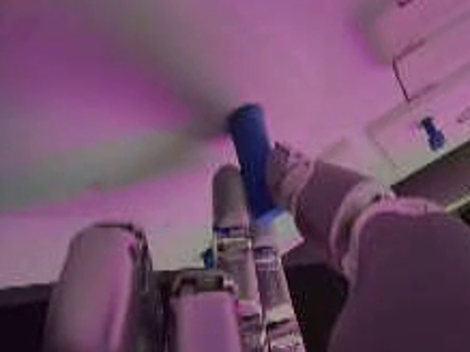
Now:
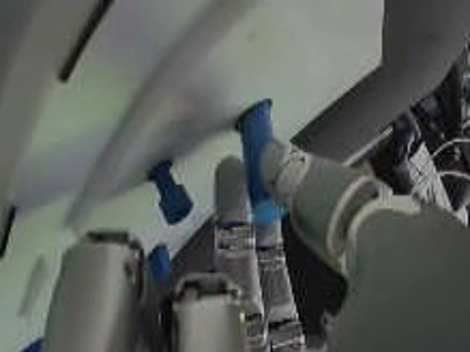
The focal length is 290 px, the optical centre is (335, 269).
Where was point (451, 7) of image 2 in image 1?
out of view
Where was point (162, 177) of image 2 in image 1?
[429, 123]
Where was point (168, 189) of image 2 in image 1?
[434, 130]
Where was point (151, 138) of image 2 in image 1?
[439, 98]
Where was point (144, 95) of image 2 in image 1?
[454, 75]
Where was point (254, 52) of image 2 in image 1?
out of view
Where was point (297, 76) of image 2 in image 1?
out of view
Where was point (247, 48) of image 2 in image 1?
out of view
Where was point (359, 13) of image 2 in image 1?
out of view
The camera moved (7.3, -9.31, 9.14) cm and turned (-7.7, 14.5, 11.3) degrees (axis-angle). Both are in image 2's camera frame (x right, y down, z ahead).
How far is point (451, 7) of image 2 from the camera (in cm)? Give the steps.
Same point in image 1: out of view, so can't triangulate
Depth by eye ≈ 18.9 cm
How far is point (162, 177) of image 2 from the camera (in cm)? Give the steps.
Same point in image 1: (429, 123)
Lens distortion: too large to triangulate
Depth by eye ≈ 10.8 cm
